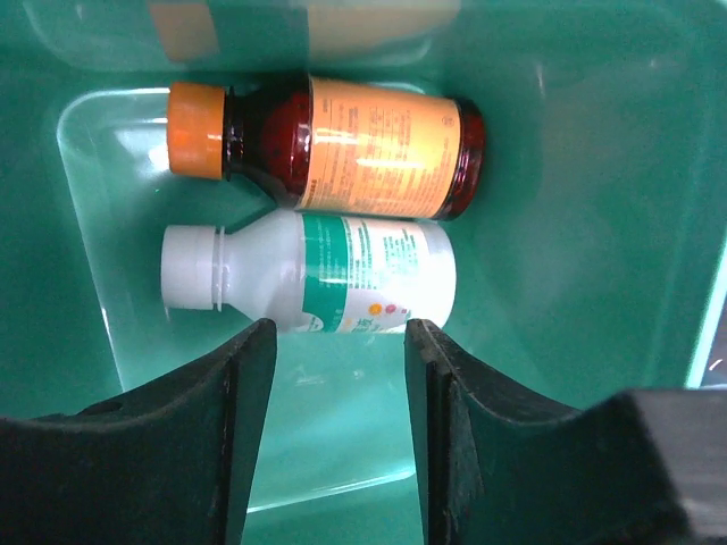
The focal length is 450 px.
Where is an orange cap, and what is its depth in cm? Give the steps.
Location: (195, 110)
Endpoints: (193, 175), (196, 84)
Apparent size = sqrt((196 - 193)**2 + (175 - 84)**2) = 91 px
Physical size ~ 2.7 cm
Distance from the camera = focal length * physical size / apparent size = 450 * 2.7 / 91 = 13.4 cm
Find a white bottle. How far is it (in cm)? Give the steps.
Location: (303, 271)
Endpoints: (161, 259), (454, 286)
Apparent size = sqrt((454 - 161)**2 + (286 - 259)**2) = 294 px
Physical size ~ 9.8 cm
Distance from the camera = focal length * physical size / apparent size = 450 * 9.8 / 294 = 15.0 cm
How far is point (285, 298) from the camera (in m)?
0.15
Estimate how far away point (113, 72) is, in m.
0.15
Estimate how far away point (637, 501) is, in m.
0.04
